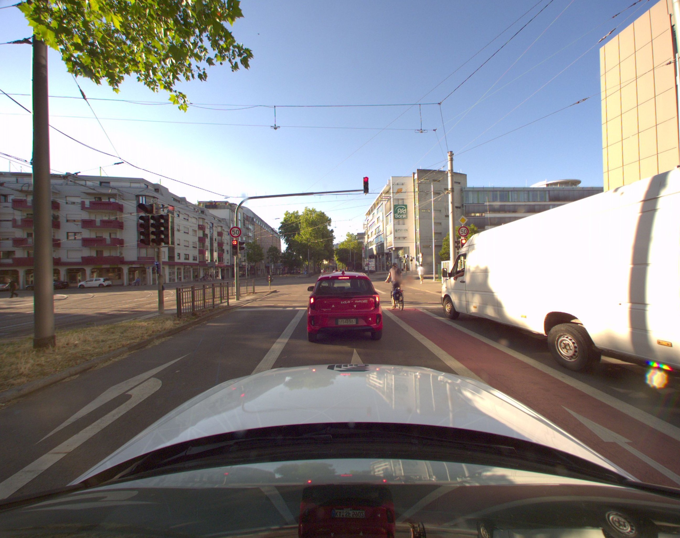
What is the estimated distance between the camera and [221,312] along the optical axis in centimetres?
911

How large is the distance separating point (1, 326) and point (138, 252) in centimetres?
3856

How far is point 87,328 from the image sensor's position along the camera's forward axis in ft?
23.2

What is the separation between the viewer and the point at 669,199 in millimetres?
2772

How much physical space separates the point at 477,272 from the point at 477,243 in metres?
0.74

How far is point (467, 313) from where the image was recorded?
6862 mm

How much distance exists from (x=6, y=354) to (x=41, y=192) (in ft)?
9.39

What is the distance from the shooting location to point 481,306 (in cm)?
611

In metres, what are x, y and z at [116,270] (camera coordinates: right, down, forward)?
(-41.93, 0.64, 46.64)

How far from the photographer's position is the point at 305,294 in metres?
16.0

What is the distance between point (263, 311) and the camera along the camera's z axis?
934 cm

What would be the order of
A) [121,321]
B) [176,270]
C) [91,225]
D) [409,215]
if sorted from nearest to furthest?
[121,321] < [91,225] < [176,270] < [409,215]

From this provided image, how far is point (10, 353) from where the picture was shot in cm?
450

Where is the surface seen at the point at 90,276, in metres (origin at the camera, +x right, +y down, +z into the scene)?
(-40.06, 1.41, 40.13)

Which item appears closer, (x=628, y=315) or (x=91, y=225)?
(x=628, y=315)

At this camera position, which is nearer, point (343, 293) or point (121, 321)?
point (343, 293)

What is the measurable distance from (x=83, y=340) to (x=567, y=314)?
8.83 m

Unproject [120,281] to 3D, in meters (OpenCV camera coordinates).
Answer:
(-38.81, 2.40, 44.10)

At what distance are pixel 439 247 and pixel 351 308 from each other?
6211 centimetres

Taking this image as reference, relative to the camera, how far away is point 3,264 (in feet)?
122

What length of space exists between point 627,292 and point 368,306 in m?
3.69

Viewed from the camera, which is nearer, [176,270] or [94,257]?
[94,257]

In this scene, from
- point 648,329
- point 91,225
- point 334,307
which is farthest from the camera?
point 91,225
